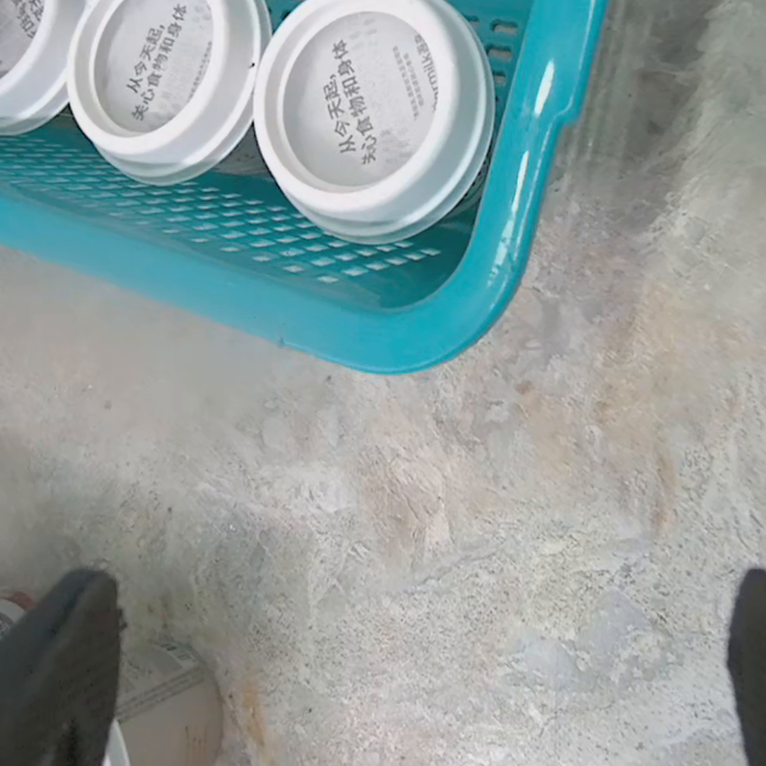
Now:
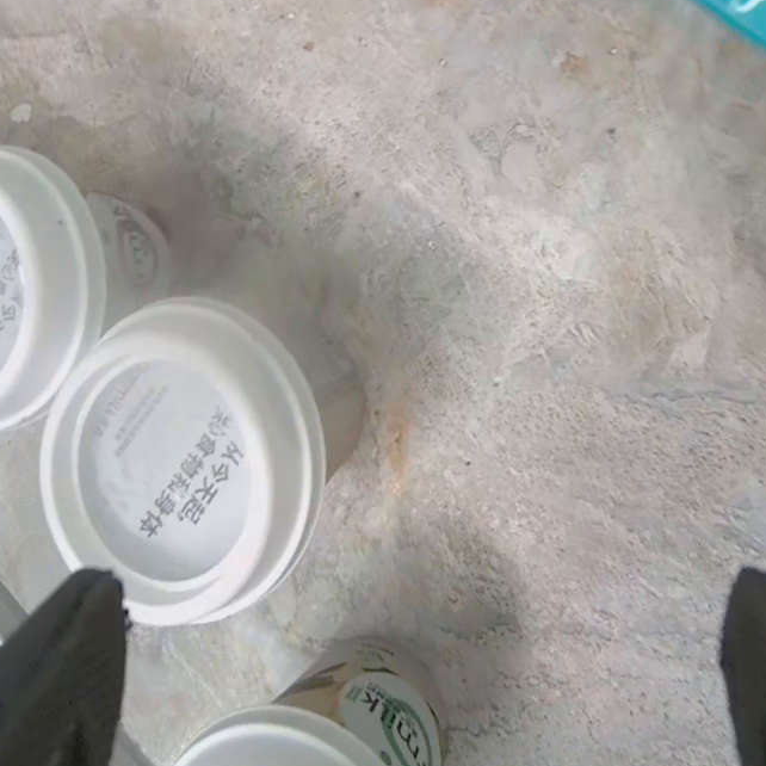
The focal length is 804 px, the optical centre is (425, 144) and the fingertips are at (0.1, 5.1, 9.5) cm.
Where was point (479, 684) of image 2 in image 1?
out of view
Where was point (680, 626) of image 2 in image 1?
out of view
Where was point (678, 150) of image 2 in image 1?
[376, 373]
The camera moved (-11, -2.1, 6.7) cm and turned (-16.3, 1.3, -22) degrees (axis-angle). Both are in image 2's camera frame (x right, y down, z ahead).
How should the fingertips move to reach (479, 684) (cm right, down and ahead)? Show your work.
Same point in image 1: out of view, so can't triangulate
Depth by eye ≈ 24.3 cm
Right of the camera ≈ 1.7 cm
Down from the camera ≈ 15.2 cm
From the fingertips = (right, down, depth) − fingertips = (1.7, 15.2, 24.3) − (0.1, 5.1, 9.5) = (1.6, 10.1, 14.8) cm
Between the fingers? no
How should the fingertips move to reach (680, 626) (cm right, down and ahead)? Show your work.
Same point in image 1: out of view, so can't triangulate
Depth by eye ≈ 22.8 cm
Right of the camera ≈ 7.3 cm
Down from the camera ≈ 12.7 cm
From the fingertips = (right, down, depth) − fingertips = (7.3, 12.7, 22.8) − (0.1, 5.1, 9.5) = (7.2, 7.6, 13.3) cm
Between the fingers? no
